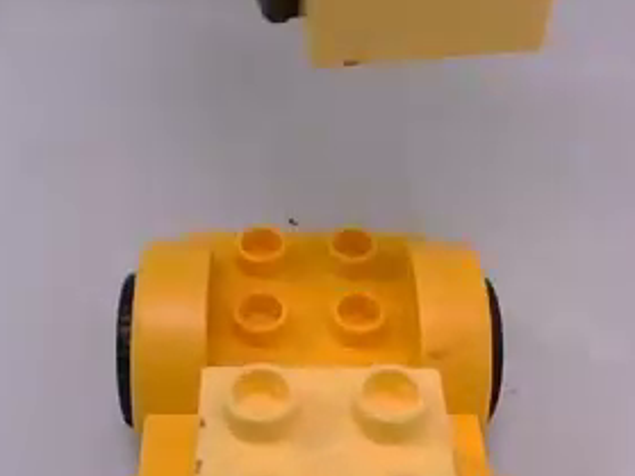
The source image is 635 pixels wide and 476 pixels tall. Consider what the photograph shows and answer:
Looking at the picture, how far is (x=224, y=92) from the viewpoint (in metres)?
0.235

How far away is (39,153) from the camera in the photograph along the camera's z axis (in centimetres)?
21.3

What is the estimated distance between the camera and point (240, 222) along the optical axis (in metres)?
0.198

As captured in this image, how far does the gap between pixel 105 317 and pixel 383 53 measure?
3.31 inches

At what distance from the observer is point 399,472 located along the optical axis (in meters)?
0.105

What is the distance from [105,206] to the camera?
7.87 inches

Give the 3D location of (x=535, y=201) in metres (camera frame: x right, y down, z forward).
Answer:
(0.050, -0.008, 0.207)

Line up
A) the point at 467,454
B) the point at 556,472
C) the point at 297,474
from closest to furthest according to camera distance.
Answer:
the point at 297,474 < the point at 467,454 < the point at 556,472

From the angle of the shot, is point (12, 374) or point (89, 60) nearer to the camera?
point (12, 374)

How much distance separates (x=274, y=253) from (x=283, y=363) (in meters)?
0.022

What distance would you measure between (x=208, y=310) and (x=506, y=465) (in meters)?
0.060

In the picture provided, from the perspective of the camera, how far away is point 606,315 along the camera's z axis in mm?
182

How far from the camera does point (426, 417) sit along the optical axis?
0.110 metres

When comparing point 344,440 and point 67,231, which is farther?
point 67,231

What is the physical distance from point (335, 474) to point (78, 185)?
0.401 feet

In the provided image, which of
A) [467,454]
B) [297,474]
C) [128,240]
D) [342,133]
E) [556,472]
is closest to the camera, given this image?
[297,474]

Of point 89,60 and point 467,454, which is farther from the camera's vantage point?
point 89,60

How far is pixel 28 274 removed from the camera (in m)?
0.183

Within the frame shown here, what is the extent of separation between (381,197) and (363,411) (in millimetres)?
103

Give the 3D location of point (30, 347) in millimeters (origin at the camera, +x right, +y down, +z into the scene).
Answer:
(-55, 21, 169)

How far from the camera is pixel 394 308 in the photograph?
0.486 ft

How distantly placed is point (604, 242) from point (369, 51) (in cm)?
9.8

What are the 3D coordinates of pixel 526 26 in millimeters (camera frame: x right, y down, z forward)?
(28, -28, 121)
